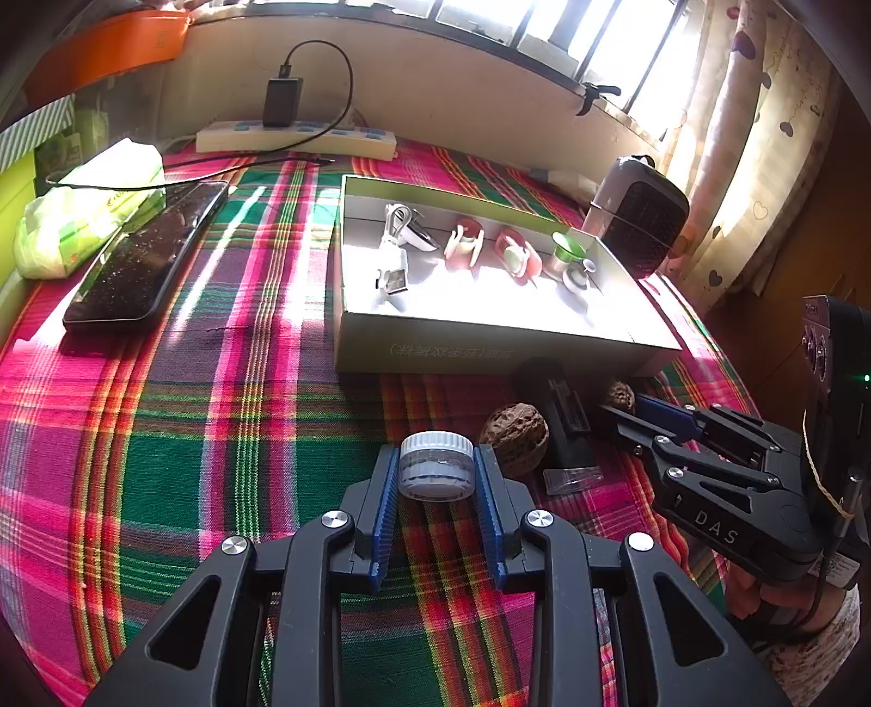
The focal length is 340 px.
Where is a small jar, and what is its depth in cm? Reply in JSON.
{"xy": [436, 462], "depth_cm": 11.0}
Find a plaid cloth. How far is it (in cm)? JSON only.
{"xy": [249, 396], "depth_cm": 12.6}
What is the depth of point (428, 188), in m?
0.22
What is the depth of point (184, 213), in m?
0.17
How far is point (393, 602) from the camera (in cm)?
9.5
